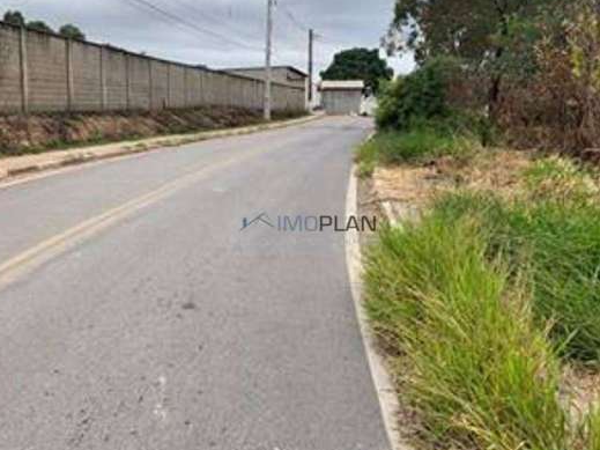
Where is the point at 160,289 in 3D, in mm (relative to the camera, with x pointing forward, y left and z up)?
(6016, 1243, -575)

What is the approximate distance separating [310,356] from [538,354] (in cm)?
156

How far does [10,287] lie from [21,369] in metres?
1.87

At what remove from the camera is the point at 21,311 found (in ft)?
17.4

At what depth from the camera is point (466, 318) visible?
4106 mm

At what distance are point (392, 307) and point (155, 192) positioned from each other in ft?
24.6

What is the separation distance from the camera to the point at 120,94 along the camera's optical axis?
90.6 ft

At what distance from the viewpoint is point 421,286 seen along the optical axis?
5031mm

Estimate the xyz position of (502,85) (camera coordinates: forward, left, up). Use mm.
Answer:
(17099, -5096, 3526)

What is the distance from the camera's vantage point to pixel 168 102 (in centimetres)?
3346

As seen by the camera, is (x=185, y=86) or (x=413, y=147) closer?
(x=413, y=147)

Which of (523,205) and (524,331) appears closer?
(524,331)

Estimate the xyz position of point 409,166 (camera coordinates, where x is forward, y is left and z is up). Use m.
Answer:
(15.39, -2.49, 1.34)

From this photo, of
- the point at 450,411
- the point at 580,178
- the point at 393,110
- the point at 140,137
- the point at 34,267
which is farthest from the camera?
the point at 140,137

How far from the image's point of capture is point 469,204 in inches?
280

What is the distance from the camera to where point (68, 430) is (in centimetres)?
353

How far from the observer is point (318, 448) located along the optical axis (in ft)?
11.3

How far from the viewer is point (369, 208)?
423 inches

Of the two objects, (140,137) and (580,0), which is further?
(140,137)

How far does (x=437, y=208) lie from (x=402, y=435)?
3.82 m

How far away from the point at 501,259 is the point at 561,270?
468mm

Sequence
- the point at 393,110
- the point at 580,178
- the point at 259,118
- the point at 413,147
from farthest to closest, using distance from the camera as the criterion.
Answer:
the point at 259,118
the point at 393,110
the point at 413,147
the point at 580,178

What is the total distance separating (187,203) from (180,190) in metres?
1.49
